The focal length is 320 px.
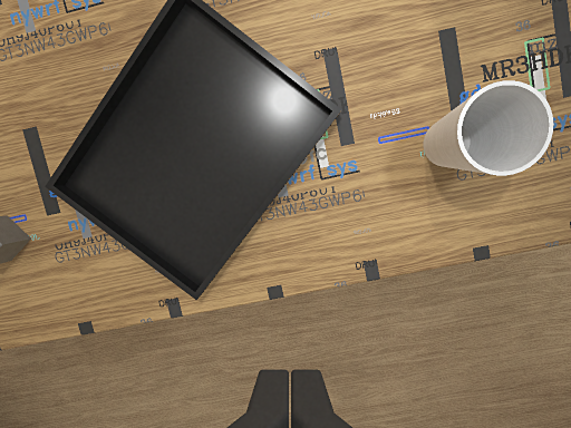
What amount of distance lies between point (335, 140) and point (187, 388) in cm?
117.8

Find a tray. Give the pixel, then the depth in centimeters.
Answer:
[191, 144], 33.0 centimeters

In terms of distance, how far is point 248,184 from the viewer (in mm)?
332

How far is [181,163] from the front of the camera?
0.33 meters

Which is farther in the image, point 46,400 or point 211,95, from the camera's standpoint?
point 46,400

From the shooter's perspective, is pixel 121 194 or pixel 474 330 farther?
pixel 474 330

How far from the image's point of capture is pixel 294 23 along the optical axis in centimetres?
31.6

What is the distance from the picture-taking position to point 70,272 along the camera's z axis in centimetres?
35.4

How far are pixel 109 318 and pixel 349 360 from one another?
38.08 inches

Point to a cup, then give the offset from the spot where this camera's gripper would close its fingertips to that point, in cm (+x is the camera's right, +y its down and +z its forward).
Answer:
(493,130), offset (18.3, -13.1, 17.9)

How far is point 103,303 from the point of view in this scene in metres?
0.36

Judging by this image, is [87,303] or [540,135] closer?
[540,135]

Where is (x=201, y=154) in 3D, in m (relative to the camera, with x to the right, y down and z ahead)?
(-0.087, -0.062, 0.331)

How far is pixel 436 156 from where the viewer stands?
0.29 m

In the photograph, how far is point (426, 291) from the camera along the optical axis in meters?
1.09

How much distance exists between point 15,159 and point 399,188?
16.15 inches

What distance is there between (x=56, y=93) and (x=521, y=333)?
55.01 inches

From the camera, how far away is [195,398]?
1.17 metres

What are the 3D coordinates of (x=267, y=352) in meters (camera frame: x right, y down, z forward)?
(-0.066, 0.496, 1.140)
